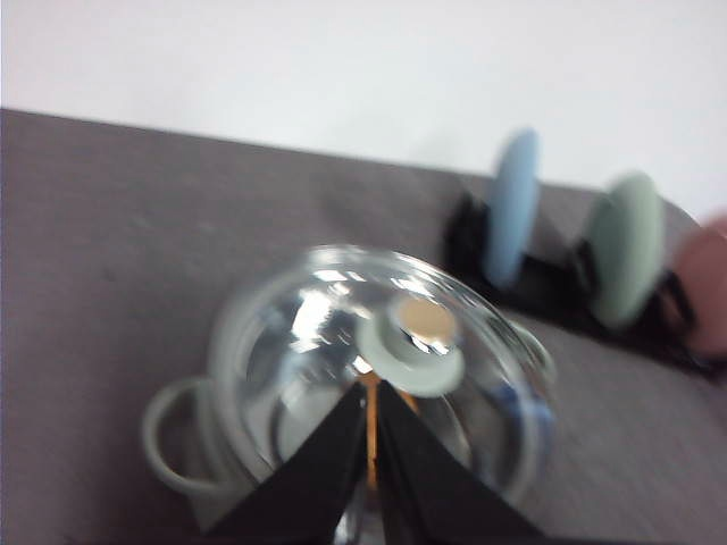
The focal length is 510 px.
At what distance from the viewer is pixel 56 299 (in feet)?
1.562

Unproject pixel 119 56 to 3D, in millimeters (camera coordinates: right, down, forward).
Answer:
(-320, -267, 642)

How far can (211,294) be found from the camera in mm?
537

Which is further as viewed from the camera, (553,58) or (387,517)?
(553,58)

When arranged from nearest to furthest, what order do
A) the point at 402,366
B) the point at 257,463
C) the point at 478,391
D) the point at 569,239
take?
the point at 257,463
the point at 402,366
the point at 478,391
the point at 569,239

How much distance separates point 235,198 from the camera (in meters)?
0.668

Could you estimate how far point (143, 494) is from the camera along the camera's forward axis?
15.03 inches

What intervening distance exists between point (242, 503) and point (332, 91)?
0.739 metres

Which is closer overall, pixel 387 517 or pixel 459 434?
pixel 387 517

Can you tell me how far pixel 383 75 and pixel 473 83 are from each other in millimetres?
148

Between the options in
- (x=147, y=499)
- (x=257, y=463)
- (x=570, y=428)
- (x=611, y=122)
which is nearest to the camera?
(x=257, y=463)

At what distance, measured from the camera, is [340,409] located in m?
0.110

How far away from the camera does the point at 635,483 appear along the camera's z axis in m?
0.534

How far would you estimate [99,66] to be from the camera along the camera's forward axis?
64.3cm

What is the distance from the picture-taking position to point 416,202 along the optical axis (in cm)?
80.0

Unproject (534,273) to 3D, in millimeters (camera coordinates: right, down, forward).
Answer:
(225, 2, 744)

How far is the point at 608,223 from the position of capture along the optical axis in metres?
0.637

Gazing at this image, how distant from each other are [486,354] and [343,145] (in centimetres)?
50.4

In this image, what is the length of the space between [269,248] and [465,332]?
0.288 meters

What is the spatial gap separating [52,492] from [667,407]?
0.643 m

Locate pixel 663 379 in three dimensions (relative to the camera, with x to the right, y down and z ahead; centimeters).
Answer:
(37.0, 14.0, 67.2)

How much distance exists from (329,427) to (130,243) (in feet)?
1.714
